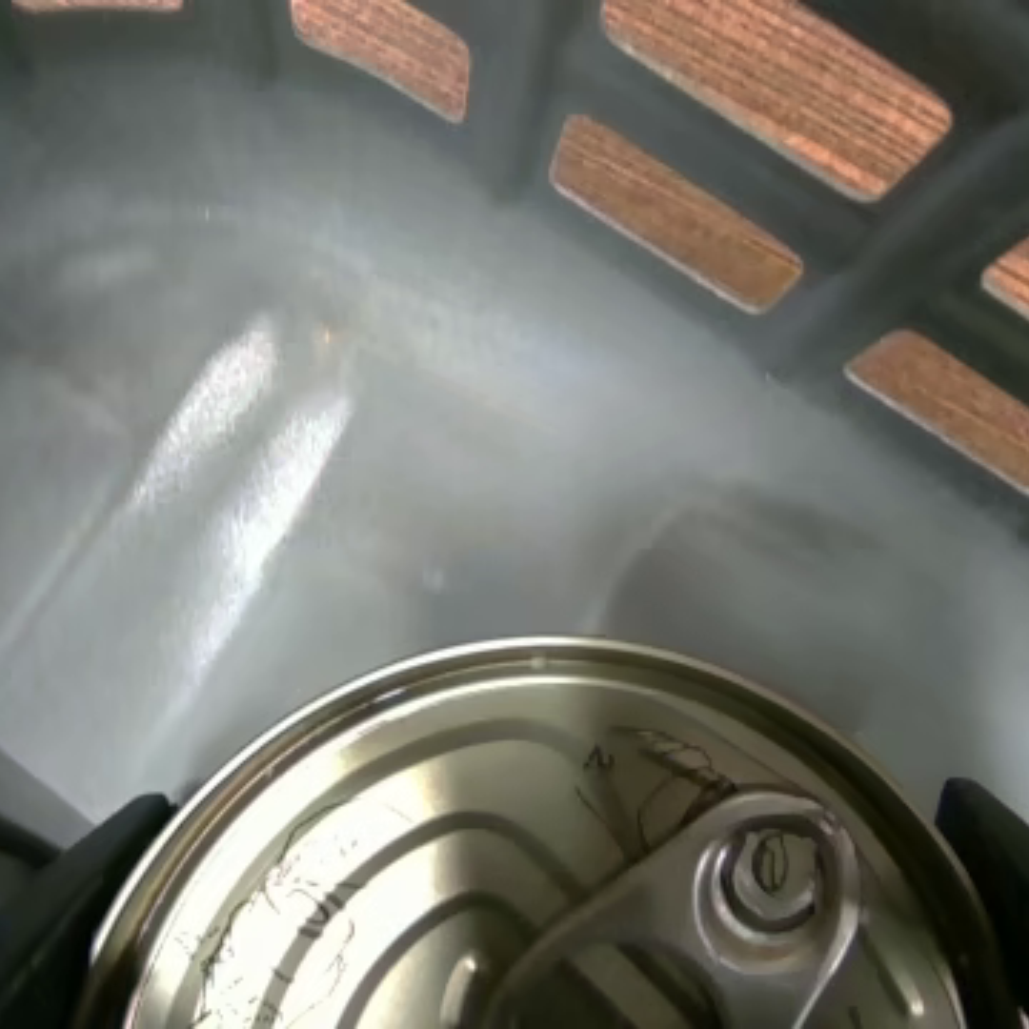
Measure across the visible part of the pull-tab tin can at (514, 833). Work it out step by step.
Real size ≈ 6.5 cm
Edge pixels: (167, 833), (933, 833)
Size in the image = 933 - 167 = 766 px
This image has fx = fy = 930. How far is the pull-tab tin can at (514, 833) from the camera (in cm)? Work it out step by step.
Depth = focal length * real size / size in the image = 930 * 6.5 / 766 = 7.9 cm
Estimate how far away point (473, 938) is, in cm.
7.3
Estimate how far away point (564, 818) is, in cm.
7.6
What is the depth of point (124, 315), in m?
0.10
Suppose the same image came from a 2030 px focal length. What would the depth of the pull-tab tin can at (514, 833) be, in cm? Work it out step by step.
Depth = focal length * real size / size in the image = 2030 * 6.5 / 766 = 17.2 cm
